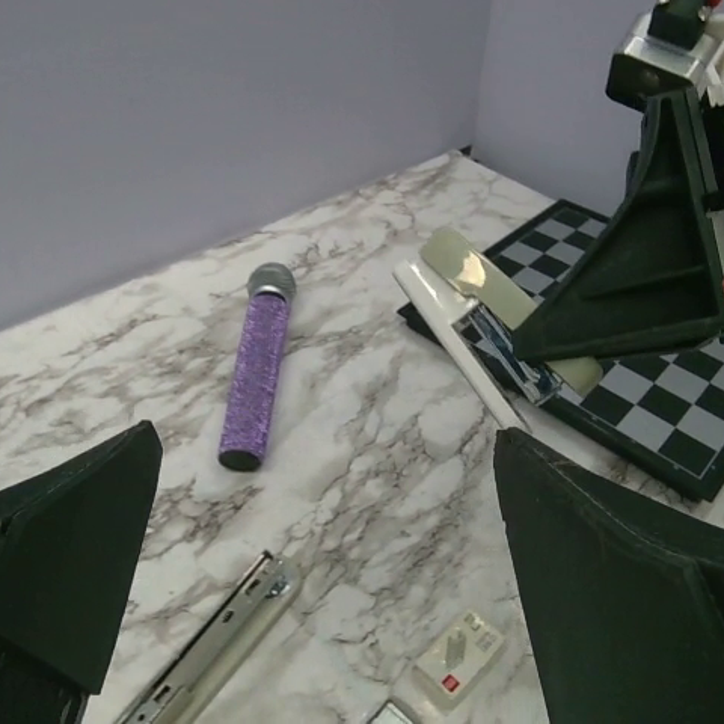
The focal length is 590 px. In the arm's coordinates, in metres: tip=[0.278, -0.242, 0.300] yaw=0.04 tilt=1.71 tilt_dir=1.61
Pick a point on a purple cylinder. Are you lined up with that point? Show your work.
Purple cylinder: at (243, 445)
Spot straight below the gripper: below the image
Offset right in the image ≈ -0.077 m
Offset up in the image ≈ 0.202 m
Image right, in the arm's axes = (cos(yaw), sin(yaw)) = (cos(0.04), sin(0.04)) = (0.999, 0.040)
Image up, in the arm's axes = (-sin(yaw), cos(yaw)) = (-0.040, 0.999)
Move = offset right × image right + offset up × image up = -0.077 × (0.999, 0.040) + 0.202 × (-0.040, 0.999) = (-0.085, 0.199) m
Goal = tip + move = (0.278, -0.242) + (-0.085, 0.199) = (0.193, -0.043) m
Distance to move = √((-0.085)² + 0.199²) = 0.216 m
Lined up (within 0.02 m)? 0.216 ≥ 0.02, so no
